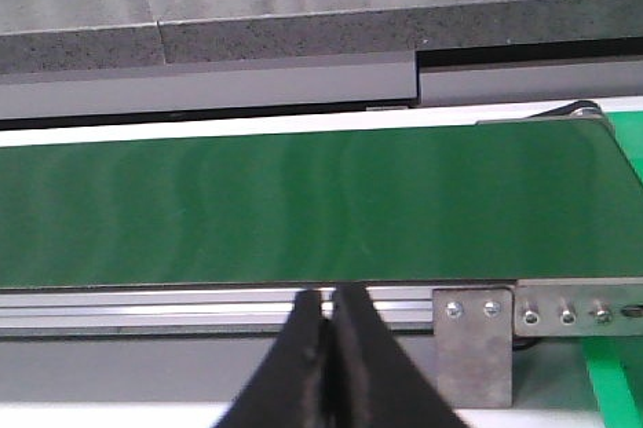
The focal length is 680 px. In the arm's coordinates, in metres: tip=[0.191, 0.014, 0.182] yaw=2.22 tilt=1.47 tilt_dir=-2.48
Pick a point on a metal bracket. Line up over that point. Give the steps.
Metal bracket: at (471, 317)
Spot straight below the gripper: below the picture
Error right in the picture ≈ 0.050 m
Error up in the picture ≈ 0.142 m
Picture right, in the arm's axes = (cos(yaw), sin(yaw)) = (cos(2.22), sin(2.22)) = (-0.605, 0.797)
Picture up, in the arm's axes = (-sin(yaw), cos(yaw)) = (-0.797, -0.605)
Move = error right × picture right + error up × picture up = 0.050 × (-0.605, 0.797) + 0.142 × (-0.797, -0.605) = (-0.143, -0.046) m
Target = tip + move = (0.191, 0.014) + (-0.143, -0.046) = (0.048, -0.032) m
Distance to move = √((-0.143)² + (-0.046)²) = 0.150 m
Already lined up (within 0.02 m)? 0.150 ≥ 0.02, so no
